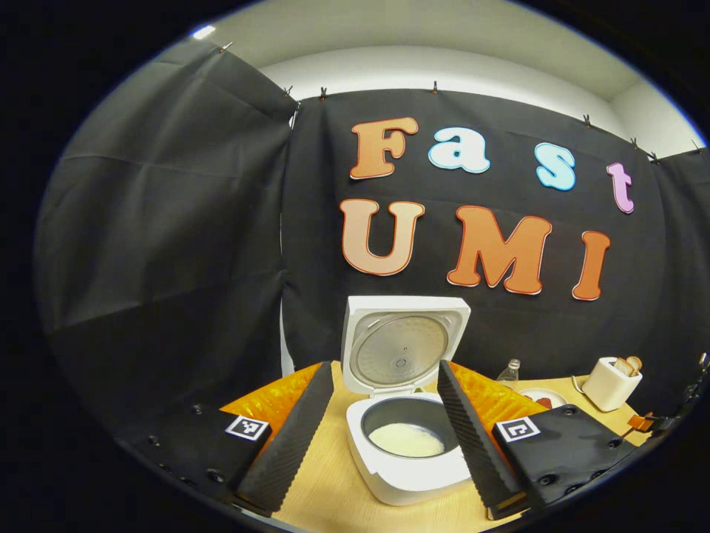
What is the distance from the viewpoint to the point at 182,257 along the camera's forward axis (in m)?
0.553

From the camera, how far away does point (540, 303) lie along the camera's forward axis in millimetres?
657

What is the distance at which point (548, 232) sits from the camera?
24.63 inches

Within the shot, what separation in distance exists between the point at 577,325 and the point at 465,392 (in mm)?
972

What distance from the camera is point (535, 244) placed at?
0.649m

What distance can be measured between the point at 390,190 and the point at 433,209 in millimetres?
180

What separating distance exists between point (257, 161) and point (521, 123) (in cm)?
107.9

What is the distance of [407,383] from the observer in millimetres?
441

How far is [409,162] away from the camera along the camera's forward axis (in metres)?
0.790

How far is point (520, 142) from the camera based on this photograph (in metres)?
0.628

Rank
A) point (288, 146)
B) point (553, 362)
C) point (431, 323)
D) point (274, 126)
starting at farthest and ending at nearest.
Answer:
point (288, 146) > point (274, 126) > point (553, 362) > point (431, 323)

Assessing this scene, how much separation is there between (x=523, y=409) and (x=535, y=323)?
860mm

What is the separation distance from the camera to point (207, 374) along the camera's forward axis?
614 mm

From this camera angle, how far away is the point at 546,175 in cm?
60.7

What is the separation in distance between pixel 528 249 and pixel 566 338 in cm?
46.3

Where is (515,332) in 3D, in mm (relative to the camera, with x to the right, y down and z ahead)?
(585, 283, 698)

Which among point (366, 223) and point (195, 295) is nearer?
point (195, 295)

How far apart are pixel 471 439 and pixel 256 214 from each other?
93.9 centimetres

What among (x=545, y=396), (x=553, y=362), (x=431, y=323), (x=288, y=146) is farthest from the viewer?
(x=288, y=146)

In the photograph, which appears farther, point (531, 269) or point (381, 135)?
point (381, 135)

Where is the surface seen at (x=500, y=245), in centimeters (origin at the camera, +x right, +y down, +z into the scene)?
(49.4, -8.4, 69.7)

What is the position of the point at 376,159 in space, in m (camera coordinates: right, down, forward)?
(0.070, -0.471, 0.830)

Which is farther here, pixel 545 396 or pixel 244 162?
pixel 244 162
